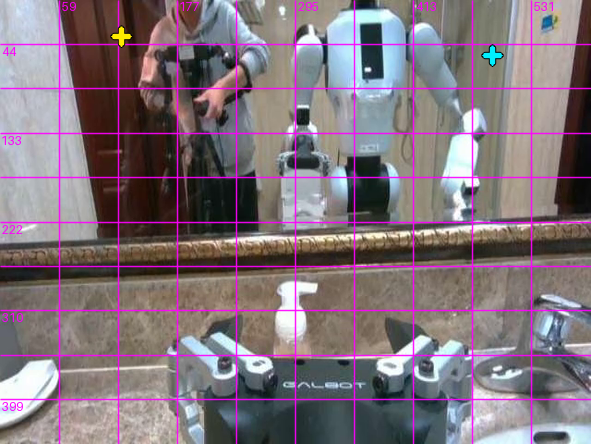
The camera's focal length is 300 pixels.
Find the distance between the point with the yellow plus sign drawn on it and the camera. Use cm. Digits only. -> 149.3
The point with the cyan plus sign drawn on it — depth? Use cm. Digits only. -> 180.8
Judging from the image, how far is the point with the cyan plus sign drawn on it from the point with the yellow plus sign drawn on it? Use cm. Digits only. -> 206.6
